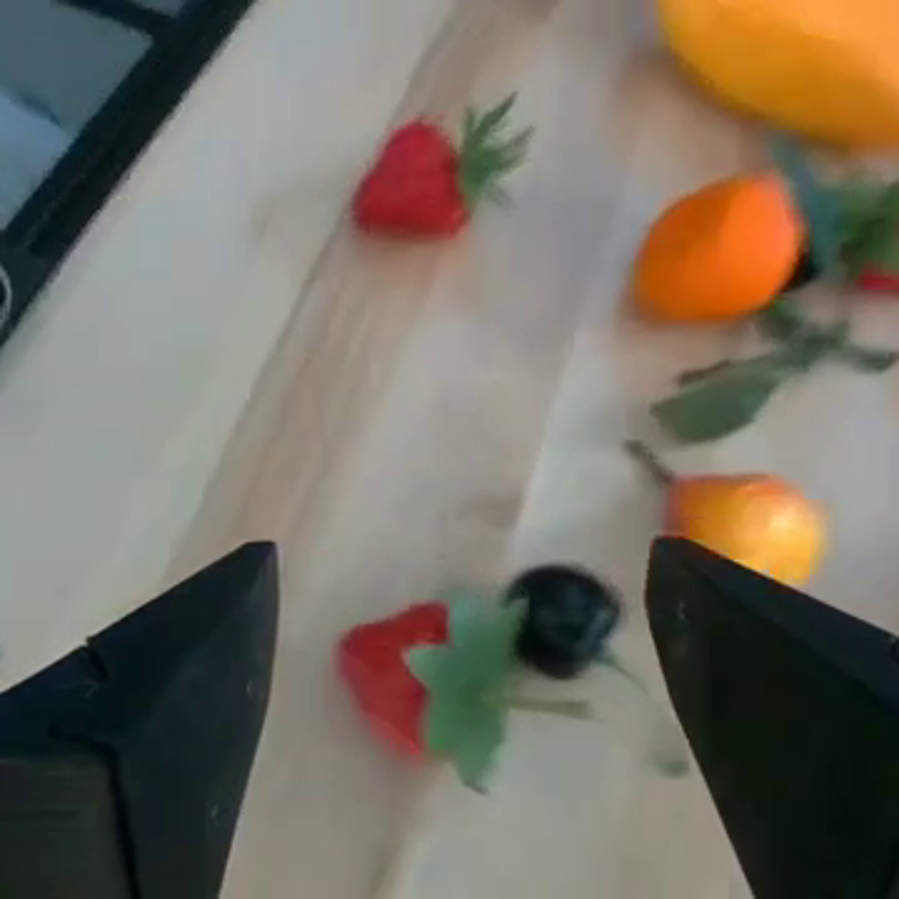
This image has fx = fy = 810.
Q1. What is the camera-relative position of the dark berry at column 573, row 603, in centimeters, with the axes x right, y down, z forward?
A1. (3.6, 3.4, 17.4)

